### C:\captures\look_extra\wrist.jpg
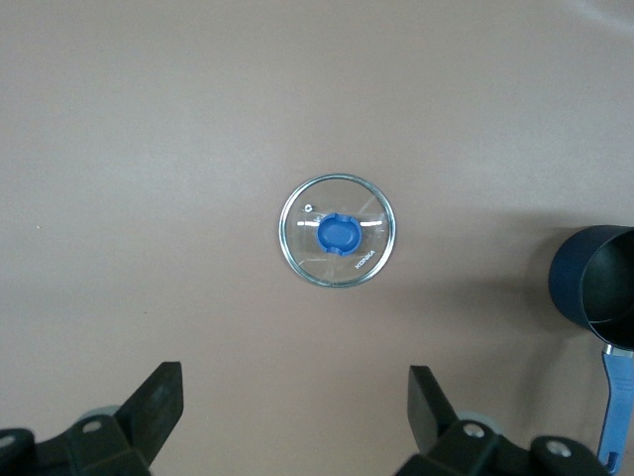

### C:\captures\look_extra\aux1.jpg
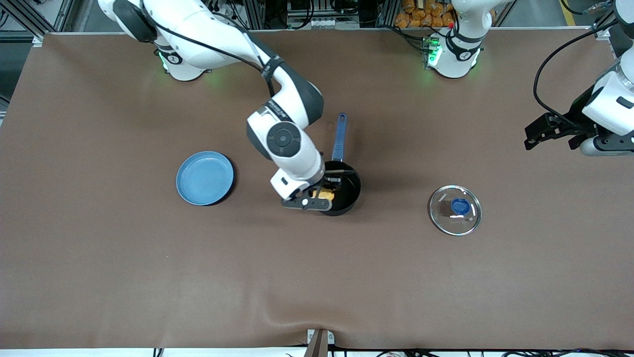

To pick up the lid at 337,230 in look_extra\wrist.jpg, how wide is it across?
6.8 inches

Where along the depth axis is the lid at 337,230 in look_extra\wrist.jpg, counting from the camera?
20.5 inches

